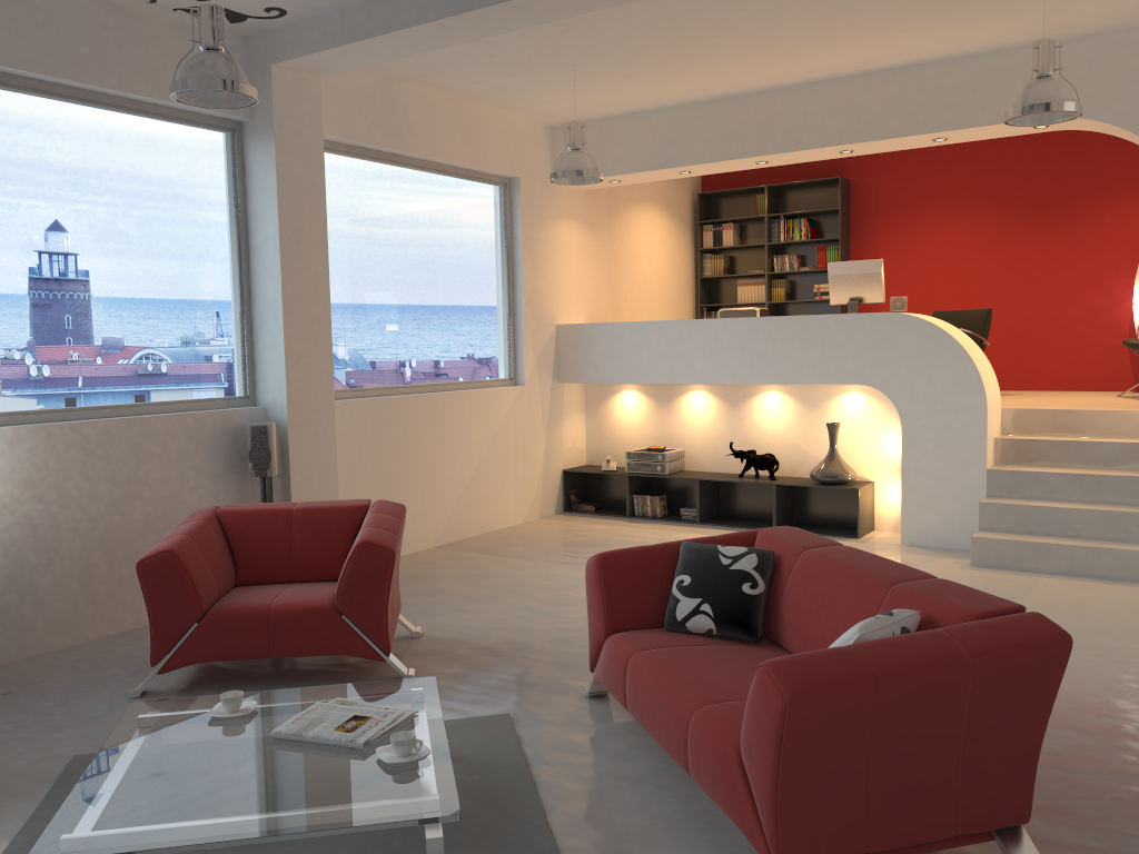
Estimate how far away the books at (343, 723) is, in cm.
329.1
